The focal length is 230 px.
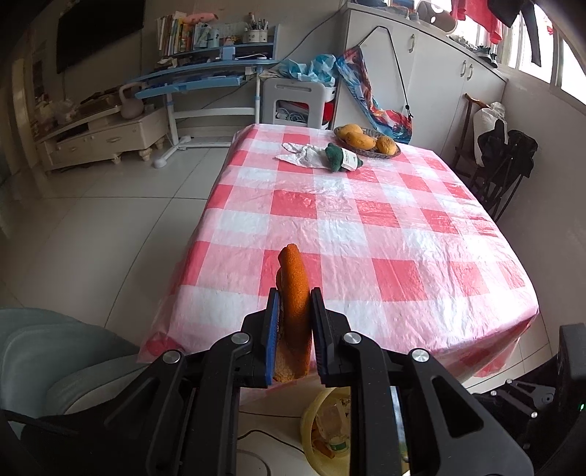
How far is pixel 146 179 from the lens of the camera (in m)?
1.057

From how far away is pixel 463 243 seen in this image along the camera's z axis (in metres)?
0.257

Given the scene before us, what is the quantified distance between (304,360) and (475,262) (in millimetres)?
283

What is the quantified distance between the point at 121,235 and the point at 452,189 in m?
1.123

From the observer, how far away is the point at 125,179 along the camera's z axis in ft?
3.445

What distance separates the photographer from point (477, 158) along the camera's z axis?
36.44 inches

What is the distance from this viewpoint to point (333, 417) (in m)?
0.354

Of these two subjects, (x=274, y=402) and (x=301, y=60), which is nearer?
(x=274, y=402)

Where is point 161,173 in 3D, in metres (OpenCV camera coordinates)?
(-0.747, -0.374, 1.108)

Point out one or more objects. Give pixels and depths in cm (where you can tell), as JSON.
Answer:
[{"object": "checked table", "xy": [366, 238], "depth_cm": 24.8}, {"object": "grey-green chair", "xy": [55, 348]}, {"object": "yellow bin", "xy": [308, 420]}, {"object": "crumpled white paper", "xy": [304, 154], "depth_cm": 36.7}, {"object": "curved orange peel", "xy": [292, 275], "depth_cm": 11.5}, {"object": "green bottle", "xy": [338, 157], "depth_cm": 33.7}]

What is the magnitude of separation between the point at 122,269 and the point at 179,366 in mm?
833

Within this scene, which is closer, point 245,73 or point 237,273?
point 237,273

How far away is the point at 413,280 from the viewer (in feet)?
0.687

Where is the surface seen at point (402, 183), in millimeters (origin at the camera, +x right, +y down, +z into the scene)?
(194, -94, 353)

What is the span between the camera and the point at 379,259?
0.745 feet

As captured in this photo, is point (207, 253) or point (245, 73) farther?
point (245, 73)

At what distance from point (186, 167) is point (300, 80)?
78.8 centimetres

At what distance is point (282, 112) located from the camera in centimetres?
113.9
